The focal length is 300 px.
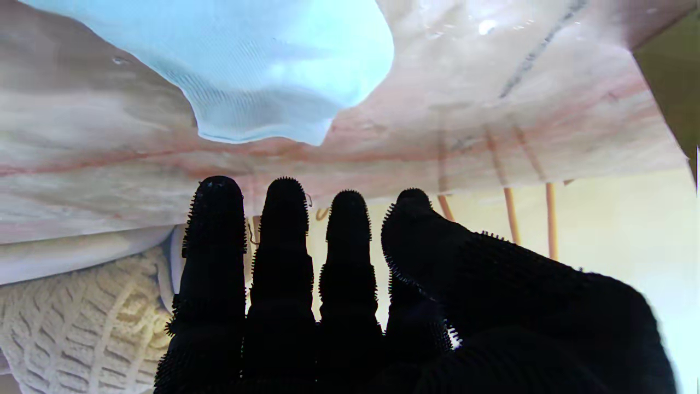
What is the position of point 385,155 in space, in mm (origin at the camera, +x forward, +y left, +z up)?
(222, -30, 33)

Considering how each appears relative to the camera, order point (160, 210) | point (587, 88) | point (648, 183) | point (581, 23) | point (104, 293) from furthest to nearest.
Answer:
1. point (648, 183)
2. point (104, 293)
3. point (160, 210)
4. point (587, 88)
5. point (581, 23)

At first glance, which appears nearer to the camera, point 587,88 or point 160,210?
point 587,88

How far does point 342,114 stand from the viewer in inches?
6.11

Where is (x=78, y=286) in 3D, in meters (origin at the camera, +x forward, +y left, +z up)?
(0.352, 0.318, -0.102)

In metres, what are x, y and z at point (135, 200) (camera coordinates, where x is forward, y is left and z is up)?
(0.247, 0.174, 0.000)

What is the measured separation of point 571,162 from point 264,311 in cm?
34.9

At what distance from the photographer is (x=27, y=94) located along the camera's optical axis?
11.0 cm

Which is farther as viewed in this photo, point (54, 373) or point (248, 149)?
point (54, 373)

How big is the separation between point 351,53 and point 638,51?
13.1 centimetres

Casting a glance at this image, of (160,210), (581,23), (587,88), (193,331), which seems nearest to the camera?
(193,331)

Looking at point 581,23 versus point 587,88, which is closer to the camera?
point 581,23

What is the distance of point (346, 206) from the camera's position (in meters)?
0.112

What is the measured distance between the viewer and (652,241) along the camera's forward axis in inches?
19.99

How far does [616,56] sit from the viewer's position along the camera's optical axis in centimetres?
13.6

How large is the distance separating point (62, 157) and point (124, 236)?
234 millimetres

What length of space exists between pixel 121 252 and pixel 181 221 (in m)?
0.103

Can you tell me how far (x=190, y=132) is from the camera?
153mm

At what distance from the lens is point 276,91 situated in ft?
0.399

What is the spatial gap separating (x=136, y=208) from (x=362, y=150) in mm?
213

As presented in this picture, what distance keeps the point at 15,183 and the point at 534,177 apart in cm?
46.1

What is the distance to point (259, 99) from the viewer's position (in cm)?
12.5

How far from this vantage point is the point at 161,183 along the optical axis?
0.711ft
